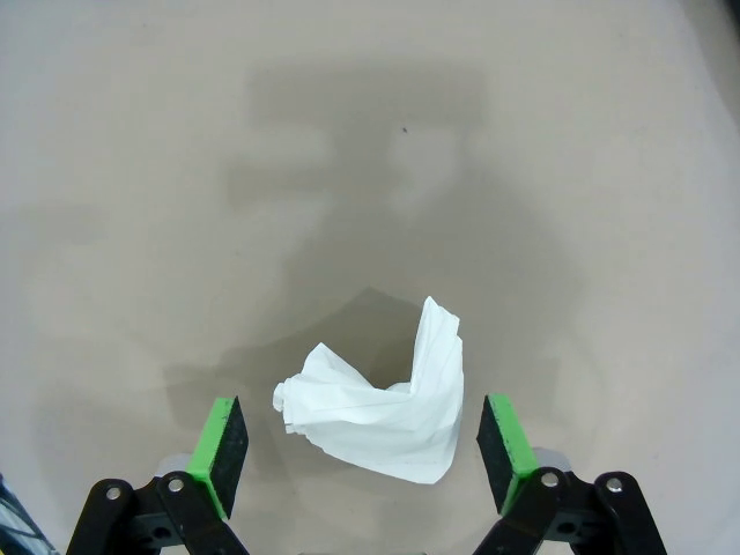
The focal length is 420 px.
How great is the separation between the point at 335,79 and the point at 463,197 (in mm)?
58

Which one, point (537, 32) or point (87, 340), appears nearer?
point (537, 32)

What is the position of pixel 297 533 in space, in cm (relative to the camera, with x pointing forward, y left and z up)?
(17.2, 3.4, -11.5)

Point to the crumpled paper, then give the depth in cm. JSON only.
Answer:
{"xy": [382, 409], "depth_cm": 11.0}

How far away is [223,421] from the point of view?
115 millimetres

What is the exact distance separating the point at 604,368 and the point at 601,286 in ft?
0.120

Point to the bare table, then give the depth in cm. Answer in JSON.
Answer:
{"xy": [175, 174], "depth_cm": 13.1}

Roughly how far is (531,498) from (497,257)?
84 mm

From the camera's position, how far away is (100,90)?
121mm

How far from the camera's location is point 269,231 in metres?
0.137

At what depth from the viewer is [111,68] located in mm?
119

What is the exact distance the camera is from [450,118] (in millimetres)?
130

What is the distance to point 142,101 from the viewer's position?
4.86 inches

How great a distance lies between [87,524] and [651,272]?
0.671ft

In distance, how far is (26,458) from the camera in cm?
16.1

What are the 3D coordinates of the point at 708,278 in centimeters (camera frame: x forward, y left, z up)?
(14.7, -15.4, 0.5)

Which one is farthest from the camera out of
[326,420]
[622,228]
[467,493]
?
[467,493]

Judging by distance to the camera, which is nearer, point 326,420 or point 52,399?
point 326,420

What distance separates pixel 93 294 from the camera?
14.0 centimetres
